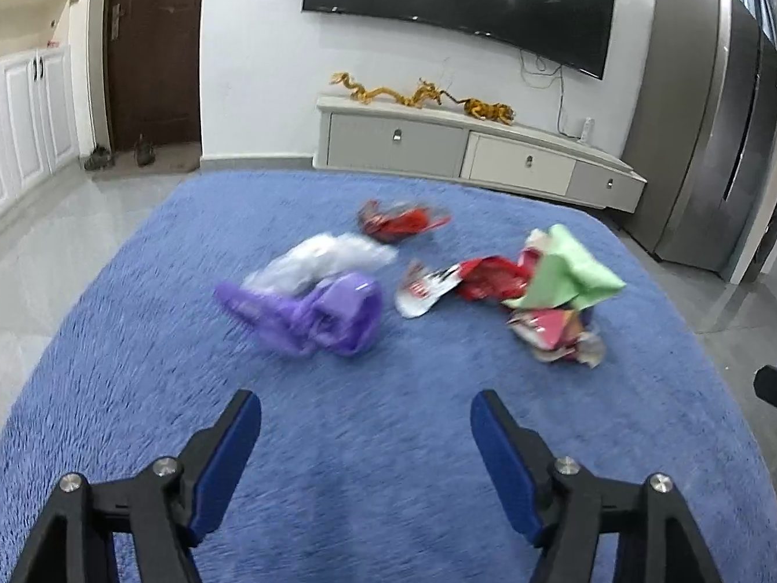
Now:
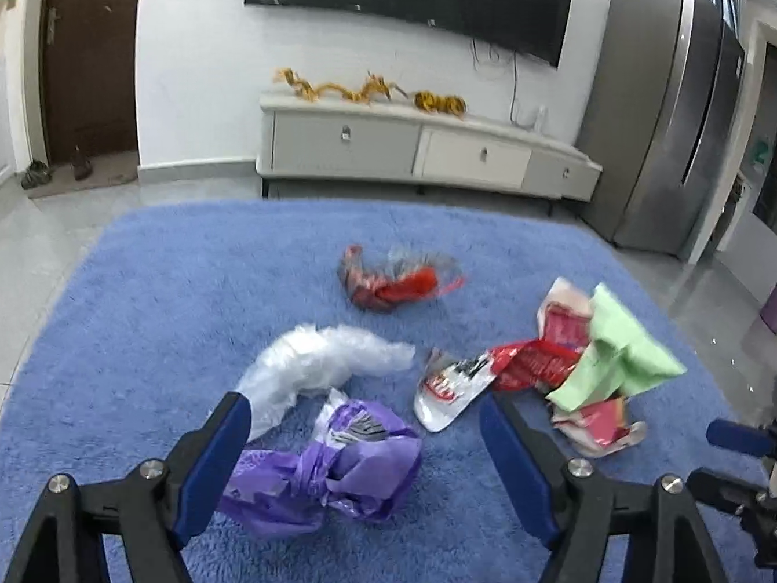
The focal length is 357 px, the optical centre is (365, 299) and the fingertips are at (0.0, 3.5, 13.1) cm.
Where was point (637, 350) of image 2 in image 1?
[580, 267]
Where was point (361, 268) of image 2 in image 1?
[374, 211]
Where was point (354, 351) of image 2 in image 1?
[354, 249]
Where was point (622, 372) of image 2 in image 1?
[570, 288]
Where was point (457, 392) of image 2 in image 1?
[429, 291]
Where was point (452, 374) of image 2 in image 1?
[428, 280]
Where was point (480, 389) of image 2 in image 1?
[448, 288]
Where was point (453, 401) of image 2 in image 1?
[425, 298]
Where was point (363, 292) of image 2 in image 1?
[372, 226]
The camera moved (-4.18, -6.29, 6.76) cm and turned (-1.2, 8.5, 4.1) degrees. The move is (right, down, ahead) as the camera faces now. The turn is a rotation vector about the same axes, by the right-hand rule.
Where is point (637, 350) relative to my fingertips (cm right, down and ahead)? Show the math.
Same point in image 1: (580, 267)
Lens distortion: too large to triangulate
Depth ≈ 15.4 cm
Right of the camera ≈ 15.1 cm
Down from the camera ≈ 2.8 cm
Offset = (right, down, depth) - fingertips = (15.1, 2.8, 15.4) - (0.0, 3.5, 13.1) = (15.1, -0.7, 2.3) cm
Between the fingers? no
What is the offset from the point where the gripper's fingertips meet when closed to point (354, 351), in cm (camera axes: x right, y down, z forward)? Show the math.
Same point in image 1: (354, 249)
Lens distortion: small
With the camera's turn undone = (354, 249) rotated by (1.2, -8.5, -4.1) degrees = (296, 243)
Disparity in y = 243 - 351 = -108 px
Pixels from centre = 243 - 299 = -56 px
Depth = (focal length × move down - pixels from centre × move ahead) / disparity = (357 × (-6.29) - (-56) × 6.76) / (-108) = (-2245.53 - (-378.56)) / (-108) = -1866.97 / (-108) = 17.3 cm
Right of the camera = (x - centre x) × depth / focal length = (354 - 365) × 17.3 / 357 = -0.5 cm
Down from the camera = (y - centre y) × depth / focal length = (351 - 299) × 17.3 / 357 = 2.5 cm
Offset = (right, down, depth) - fingertips = (-0.5, 2.5, 17.3) - (0.0, 3.5, 13.1) = (-0.5, -1.0, 4.2) cm
Between the fingers? no
